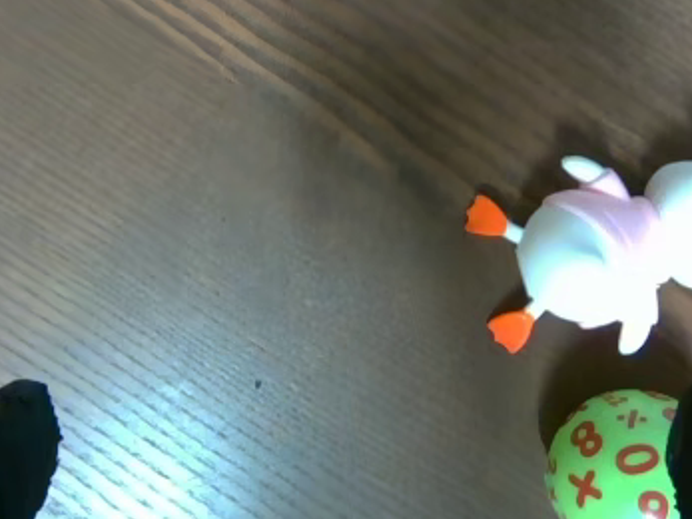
Q: what depth is the ball at (x=611, y=488) at
Answer in meters.
A: 0.217 m.
Q: Figure out if the end effector must move up or down in its own image frame to point at the ball at (x=611, y=488).
A: Down.
Q: Looking at the image, is the ball at (x=611, y=488) situated on the gripper's left or right?
A: Right.
